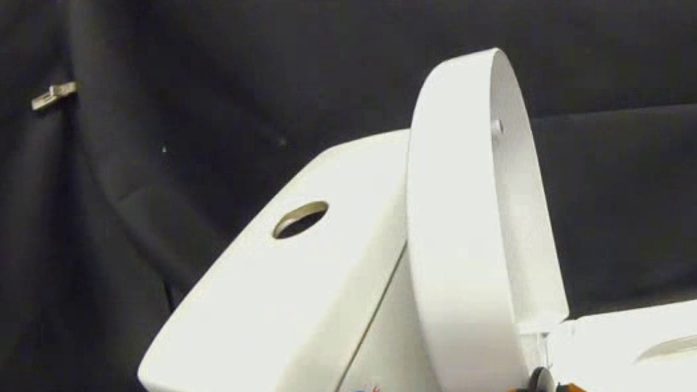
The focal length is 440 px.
> Give me the depth of the surface at column 613, row 244. No need to be exact. Answer in a sentence.
The estimated depth of the surface at column 613, row 244 from the camera is 71 centimetres.
> what is distance of the tank near column 279, row 314 to the camera
No need to be exact. Answer in a sentence.
The estimated depth of the tank near column 279, row 314 from the camera is 20 centimetres.
> Looking at this photo, what's the depth of the surface at column 631, row 250? No need to be exact. Answer in a sentence.
From the viewpoint of this photo, the surface at column 631, row 250 is 70 centimetres away.
> how far the surface at column 620, row 170 from the tank near column 279, row 314
No need to be exact. Answer in a sentence.
The surface at column 620, row 170 and the tank near column 279, row 314 sit about 66 centimetres from each other.
> camera to the surface at column 241, row 211 distance pls
No need to be exact. Answer in a sentence.
From the lens, the surface at column 241, row 211 is about 88 centimetres away.
> In this picture, how far from the camera is the surface at column 620, row 170? No need to be exact. Answer in a sentence.
Measured from the camera, the surface at column 620, row 170 is 63 centimetres away.
> Need depth of the surface at column 468, row 40 from the camera. No need to be exact. Answer in a sentence.
Measured from the camera, the surface at column 468, row 40 is 61 centimetres away.
